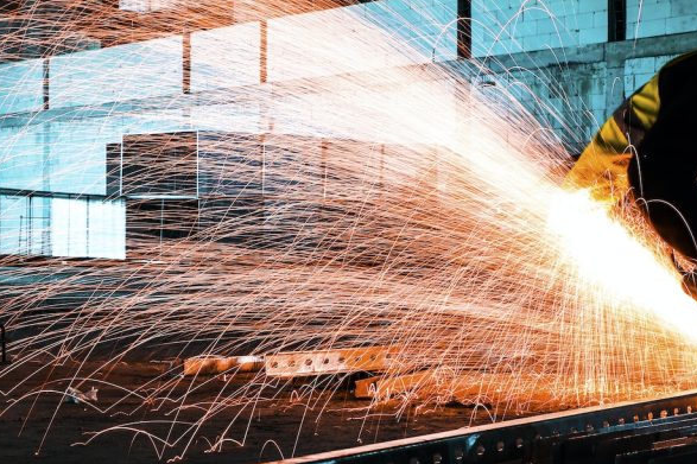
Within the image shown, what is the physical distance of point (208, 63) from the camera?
14.9 m

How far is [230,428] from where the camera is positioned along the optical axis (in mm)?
4334

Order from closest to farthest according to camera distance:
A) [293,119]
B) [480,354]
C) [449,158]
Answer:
[480,354] → [449,158] → [293,119]

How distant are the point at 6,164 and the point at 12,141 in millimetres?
1174

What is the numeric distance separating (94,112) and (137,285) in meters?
6.79

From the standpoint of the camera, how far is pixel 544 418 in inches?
141

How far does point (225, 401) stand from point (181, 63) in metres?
11.6

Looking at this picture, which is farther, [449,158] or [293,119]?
[293,119]

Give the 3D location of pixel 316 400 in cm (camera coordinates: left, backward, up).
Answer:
(14, -506, -74)

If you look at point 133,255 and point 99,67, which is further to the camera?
point 99,67

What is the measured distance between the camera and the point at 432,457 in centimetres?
320

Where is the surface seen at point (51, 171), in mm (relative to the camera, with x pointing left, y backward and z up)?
(4953, -19603, 1007)

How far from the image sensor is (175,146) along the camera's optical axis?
15287mm

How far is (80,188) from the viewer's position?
1835 centimetres

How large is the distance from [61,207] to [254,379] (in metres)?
12.1

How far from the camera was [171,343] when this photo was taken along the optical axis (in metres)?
7.64

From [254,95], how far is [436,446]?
9539 mm

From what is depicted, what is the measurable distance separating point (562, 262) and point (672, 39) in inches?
232

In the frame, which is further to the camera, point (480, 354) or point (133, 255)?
point (133, 255)

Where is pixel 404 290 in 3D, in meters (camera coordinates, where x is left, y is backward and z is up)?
(-0.39, -8.01, -0.41)

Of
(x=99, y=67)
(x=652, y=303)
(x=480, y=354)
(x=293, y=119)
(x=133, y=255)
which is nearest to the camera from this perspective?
(x=652, y=303)

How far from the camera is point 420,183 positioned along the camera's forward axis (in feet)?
25.5

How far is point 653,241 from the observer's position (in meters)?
4.74
